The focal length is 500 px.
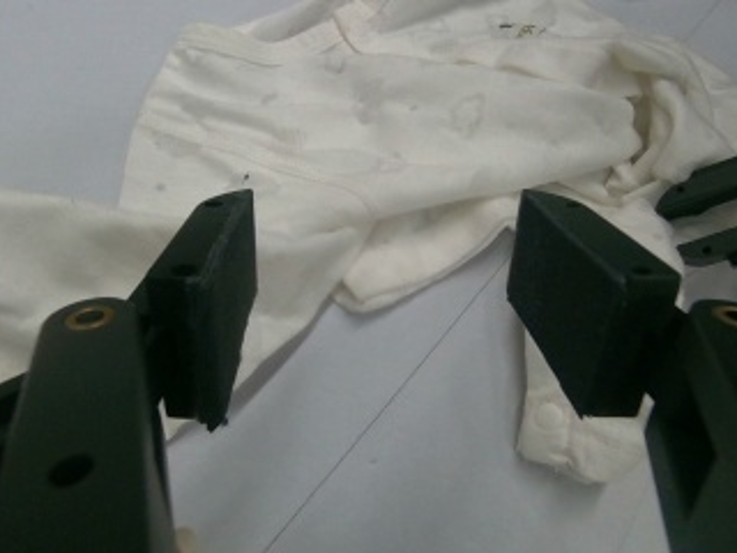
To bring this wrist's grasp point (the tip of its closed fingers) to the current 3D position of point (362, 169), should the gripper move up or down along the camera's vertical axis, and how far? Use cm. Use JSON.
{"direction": "up", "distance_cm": 4.0}

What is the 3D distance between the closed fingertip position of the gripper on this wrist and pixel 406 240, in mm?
97

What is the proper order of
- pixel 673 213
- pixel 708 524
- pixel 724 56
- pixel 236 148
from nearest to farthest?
pixel 708 524
pixel 236 148
pixel 673 213
pixel 724 56

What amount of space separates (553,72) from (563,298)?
0.158 metres

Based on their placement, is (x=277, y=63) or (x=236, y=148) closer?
(x=236, y=148)

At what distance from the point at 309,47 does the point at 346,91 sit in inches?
1.24

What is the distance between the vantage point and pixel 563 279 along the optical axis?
9.4cm

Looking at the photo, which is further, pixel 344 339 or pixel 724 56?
pixel 724 56

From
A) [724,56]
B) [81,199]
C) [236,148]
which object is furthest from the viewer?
[724,56]

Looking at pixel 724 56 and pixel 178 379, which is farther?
pixel 724 56

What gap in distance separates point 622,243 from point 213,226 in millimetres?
74

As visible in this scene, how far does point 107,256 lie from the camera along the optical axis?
0.162 metres

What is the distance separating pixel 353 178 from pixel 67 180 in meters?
0.107

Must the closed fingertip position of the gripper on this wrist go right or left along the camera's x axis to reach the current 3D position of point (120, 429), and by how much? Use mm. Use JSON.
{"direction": "left", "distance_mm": 30}

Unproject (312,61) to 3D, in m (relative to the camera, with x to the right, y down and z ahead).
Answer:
(-0.026, -0.100, 0.231)

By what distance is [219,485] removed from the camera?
0.493 ft

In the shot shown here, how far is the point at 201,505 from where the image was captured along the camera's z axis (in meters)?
0.147

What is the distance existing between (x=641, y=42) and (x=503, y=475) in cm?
19.4

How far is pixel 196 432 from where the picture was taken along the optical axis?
0.155 meters

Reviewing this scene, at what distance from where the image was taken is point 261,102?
21.3cm

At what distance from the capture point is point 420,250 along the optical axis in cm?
20.3

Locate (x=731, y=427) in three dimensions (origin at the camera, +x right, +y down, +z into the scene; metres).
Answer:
(0.044, 0.018, 0.062)

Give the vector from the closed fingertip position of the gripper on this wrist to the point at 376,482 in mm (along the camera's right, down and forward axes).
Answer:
(1, 72, 55)

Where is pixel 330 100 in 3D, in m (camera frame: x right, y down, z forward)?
(-0.017, -0.079, 0.222)

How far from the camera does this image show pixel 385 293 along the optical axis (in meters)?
0.191

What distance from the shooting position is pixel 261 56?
22.5 centimetres

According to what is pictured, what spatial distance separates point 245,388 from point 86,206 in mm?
79
